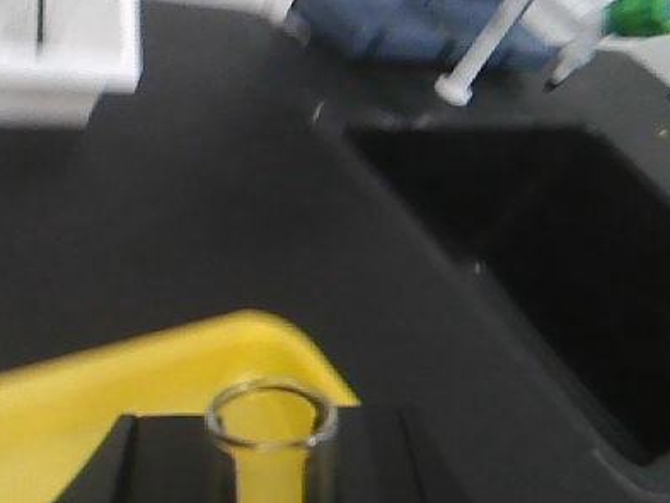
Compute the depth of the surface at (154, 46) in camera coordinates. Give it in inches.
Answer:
The camera is 29.3 in from the surface at (154, 46).
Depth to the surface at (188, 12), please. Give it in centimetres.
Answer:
It's about 83.0 cm away.
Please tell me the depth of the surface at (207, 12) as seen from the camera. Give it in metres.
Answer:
0.850 m, roughly.
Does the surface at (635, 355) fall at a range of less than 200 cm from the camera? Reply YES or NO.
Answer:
YES
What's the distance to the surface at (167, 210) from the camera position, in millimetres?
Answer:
About 578 mm.
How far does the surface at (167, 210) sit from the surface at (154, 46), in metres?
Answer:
The distance is about 0.231 m.
